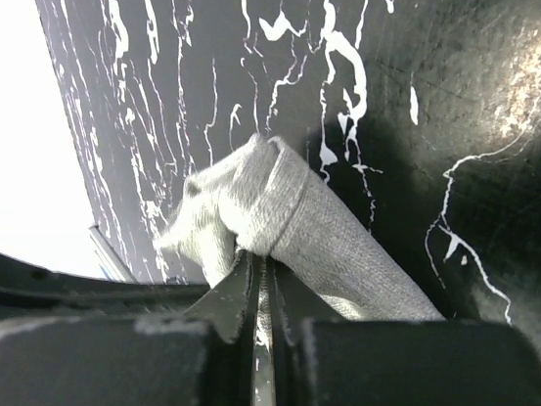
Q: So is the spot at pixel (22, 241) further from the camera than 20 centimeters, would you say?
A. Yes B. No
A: A
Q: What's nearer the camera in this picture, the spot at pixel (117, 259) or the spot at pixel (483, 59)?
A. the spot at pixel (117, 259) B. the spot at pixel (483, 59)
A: B
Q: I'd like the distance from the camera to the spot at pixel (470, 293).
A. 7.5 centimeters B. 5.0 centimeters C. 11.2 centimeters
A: C
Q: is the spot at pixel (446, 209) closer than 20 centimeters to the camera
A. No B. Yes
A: B
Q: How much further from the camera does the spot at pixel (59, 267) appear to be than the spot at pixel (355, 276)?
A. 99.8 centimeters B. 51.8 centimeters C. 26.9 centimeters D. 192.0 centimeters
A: B
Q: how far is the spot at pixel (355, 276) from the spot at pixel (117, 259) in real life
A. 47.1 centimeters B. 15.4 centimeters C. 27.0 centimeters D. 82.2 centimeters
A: A
